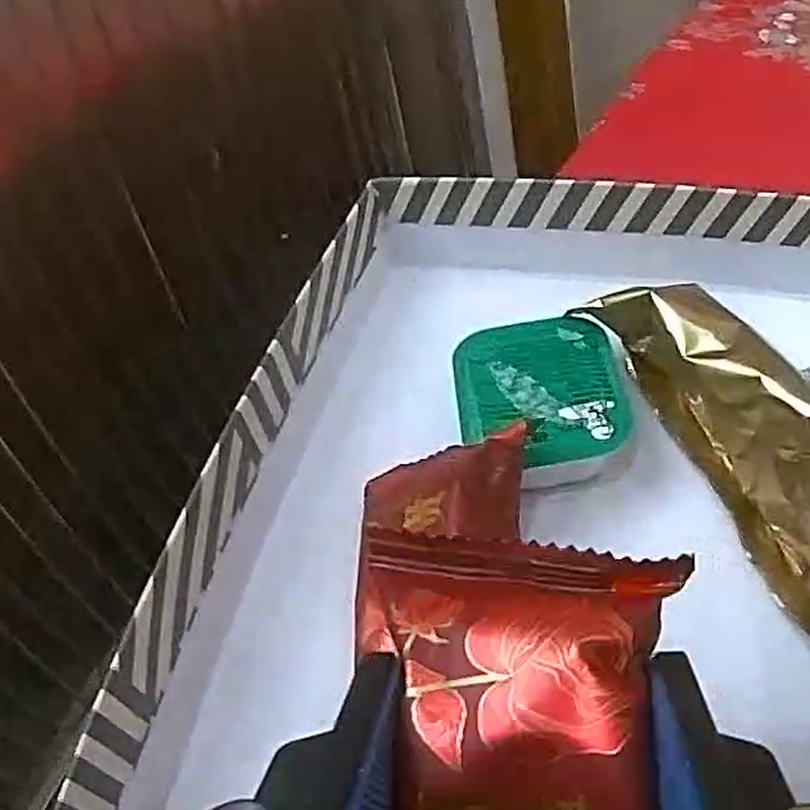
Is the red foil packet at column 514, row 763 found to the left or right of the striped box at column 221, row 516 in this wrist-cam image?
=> right
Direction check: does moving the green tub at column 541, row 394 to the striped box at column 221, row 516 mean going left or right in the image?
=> left
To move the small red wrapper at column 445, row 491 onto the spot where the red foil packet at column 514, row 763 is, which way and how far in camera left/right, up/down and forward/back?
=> 1 inch to the right, then 1 inch down, then 3 inches back
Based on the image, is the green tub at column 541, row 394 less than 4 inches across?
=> yes
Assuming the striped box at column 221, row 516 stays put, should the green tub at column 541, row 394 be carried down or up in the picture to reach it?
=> down
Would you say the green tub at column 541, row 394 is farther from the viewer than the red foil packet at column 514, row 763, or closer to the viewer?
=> farther
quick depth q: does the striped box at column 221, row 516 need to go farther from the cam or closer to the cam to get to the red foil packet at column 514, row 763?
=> closer
